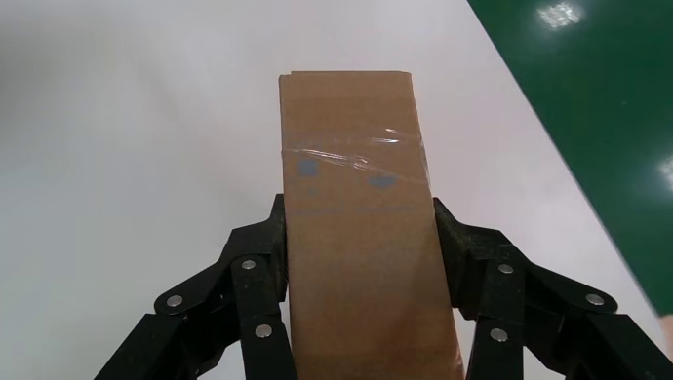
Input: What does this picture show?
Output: A black two-fingered gripper holds a brown cardboard box with clear tape on it above a white surface, with a green area beyond the surface's edge.
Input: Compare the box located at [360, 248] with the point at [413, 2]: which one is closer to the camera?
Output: The box located at [360, 248]
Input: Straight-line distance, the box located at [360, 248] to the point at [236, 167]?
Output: 291 millimeters
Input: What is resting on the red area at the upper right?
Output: That area is green, not red, and nothing is resting on it.
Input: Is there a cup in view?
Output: No, there isn't one.
